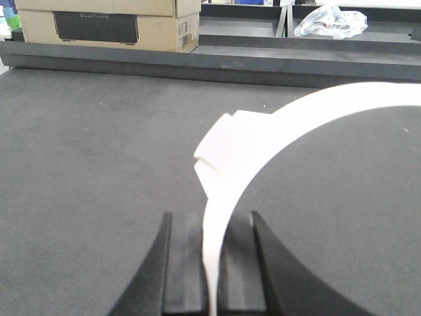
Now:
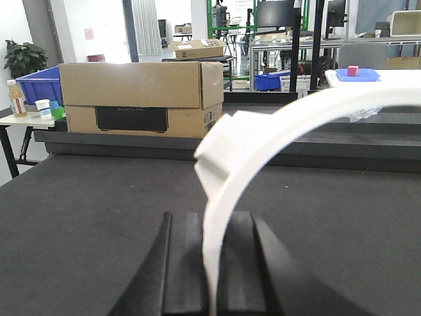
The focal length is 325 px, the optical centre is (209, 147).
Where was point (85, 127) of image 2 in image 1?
[44, 36]
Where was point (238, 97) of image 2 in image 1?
[217, 10]
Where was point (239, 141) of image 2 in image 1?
moved
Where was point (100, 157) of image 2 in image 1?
[65, 71]
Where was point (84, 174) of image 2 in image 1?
[47, 90]
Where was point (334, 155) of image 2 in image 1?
[315, 73]
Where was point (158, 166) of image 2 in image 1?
[129, 82]
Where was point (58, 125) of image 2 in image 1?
[16, 37]
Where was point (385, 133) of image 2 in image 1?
[369, 51]
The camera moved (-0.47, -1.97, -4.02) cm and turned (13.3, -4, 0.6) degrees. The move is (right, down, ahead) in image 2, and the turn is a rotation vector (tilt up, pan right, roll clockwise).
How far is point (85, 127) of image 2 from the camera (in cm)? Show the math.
In image 1: (44, 36)
Lens distortion: small
With the camera's turn undone = (44, 36) rotated by (-13.3, 4, -0.6) degrees = (78, 119)
Shift in y = 119 - 127 = -8 px, too small to triangulate
Estimated depth ≈ 106.8 cm
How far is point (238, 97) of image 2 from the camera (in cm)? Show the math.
In image 1: (217, 10)
Lens distortion: small
With the camera's turn undone = (217, 10) rotated by (-13.3, 4, -0.6) degrees = (238, 92)
Shift in y = 92 - 97 = -5 px, too small to triangulate
Estimated depth ≈ 186.9 cm
